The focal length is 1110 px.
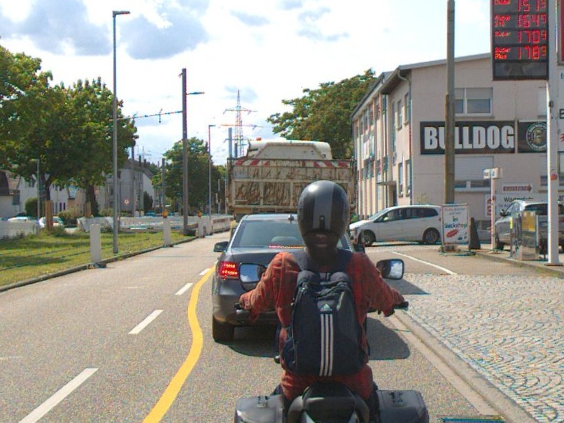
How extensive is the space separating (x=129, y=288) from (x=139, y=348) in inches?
377

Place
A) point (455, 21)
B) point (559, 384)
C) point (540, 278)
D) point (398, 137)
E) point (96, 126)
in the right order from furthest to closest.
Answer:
point (96, 126) → point (398, 137) → point (455, 21) → point (540, 278) → point (559, 384)

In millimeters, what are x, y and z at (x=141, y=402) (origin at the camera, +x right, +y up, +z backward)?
(-1140, -1480, -9028)

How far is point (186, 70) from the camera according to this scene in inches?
2763

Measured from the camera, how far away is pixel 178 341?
13.2 meters

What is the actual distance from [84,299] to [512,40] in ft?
39.0

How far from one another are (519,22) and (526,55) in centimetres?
76

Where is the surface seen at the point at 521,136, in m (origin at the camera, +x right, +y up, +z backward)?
(10.76, 3.21, -49.51)

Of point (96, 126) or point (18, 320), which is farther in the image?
point (96, 126)

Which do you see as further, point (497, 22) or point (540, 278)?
point (497, 22)

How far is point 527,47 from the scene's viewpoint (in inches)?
1002

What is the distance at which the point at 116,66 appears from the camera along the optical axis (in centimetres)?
4178

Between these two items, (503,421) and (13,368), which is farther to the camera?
(13,368)

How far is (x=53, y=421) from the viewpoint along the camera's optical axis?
828 cm

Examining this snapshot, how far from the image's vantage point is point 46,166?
245ft

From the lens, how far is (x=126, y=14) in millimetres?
41705

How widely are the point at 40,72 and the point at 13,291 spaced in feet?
139

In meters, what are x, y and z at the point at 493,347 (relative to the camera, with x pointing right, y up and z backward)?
(2.33, -1.44, -12.13)

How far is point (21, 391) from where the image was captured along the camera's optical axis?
386 inches

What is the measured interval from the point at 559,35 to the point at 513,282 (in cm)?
665

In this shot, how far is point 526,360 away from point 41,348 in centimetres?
549

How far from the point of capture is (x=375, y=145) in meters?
68.1

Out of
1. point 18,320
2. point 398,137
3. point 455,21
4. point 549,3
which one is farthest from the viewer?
point 398,137
